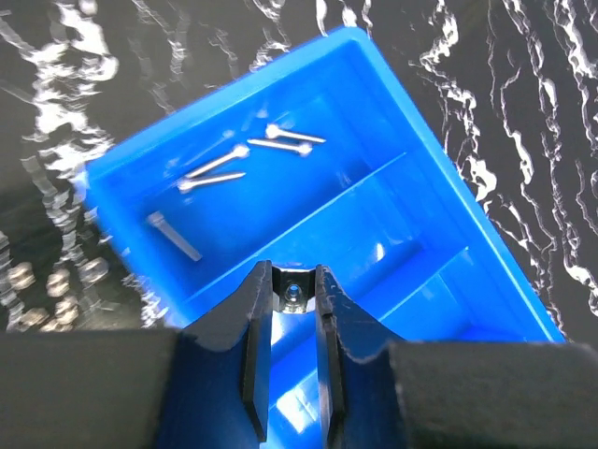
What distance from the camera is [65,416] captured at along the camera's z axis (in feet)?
0.097

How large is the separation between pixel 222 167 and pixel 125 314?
0.130 meters

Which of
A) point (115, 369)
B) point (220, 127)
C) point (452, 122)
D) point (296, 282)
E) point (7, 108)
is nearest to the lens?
point (115, 369)

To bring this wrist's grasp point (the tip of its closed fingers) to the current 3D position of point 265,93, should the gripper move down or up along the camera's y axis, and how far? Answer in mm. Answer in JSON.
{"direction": "up", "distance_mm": 104}

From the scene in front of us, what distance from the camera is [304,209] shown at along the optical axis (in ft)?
0.973

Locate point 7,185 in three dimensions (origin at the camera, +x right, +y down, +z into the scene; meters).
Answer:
(-0.208, -0.030, 0.256)

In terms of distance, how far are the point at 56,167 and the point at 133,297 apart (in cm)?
11.0

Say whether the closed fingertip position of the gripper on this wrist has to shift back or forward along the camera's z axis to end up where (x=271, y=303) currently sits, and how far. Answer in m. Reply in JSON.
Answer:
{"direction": "back", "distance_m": 0.029}

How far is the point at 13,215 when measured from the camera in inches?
10.02

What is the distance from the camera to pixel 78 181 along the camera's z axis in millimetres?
266

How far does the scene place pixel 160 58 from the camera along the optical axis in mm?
289

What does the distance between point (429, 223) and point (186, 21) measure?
0.256 m

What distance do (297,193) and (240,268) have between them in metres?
0.076

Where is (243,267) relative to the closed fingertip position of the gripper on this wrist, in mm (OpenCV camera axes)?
(-41, 11, 128)

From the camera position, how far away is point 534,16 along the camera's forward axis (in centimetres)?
38.1

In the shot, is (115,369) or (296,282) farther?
(296,282)

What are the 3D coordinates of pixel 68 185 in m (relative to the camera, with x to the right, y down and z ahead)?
(-0.170, -0.031, 0.265)

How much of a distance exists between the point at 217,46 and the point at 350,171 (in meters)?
0.152

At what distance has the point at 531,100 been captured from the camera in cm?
36.8

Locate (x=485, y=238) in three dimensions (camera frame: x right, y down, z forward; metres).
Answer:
(0.123, 0.007, 0.240)

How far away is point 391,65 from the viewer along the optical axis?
1.104 ft

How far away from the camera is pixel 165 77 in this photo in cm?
28.9

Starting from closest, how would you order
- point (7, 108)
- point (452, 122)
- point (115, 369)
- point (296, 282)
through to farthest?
point (115, 369) < point (296, 282) < point (7, 108) < point (452, 122)

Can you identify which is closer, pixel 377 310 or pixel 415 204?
pixel 377 310

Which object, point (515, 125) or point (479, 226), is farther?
point (515, 125)

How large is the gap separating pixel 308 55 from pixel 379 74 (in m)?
0.048

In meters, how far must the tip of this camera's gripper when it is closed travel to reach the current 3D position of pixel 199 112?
0.117
